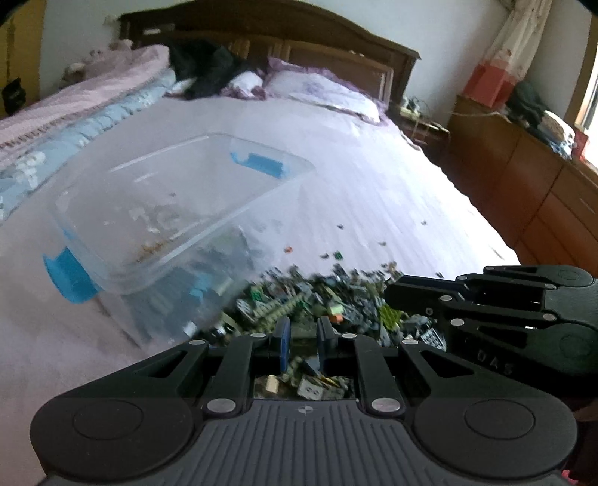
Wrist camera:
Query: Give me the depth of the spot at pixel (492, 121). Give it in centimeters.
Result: 140.6 centimeters
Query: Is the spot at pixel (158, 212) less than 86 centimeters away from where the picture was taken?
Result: yes
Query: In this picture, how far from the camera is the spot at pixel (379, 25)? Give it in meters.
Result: 1.370 meters
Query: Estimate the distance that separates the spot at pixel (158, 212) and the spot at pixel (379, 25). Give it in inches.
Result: 76.6 inches
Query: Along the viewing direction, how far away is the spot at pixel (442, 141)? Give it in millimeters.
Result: 1615 millimeters
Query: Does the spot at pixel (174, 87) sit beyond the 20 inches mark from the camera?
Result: yes
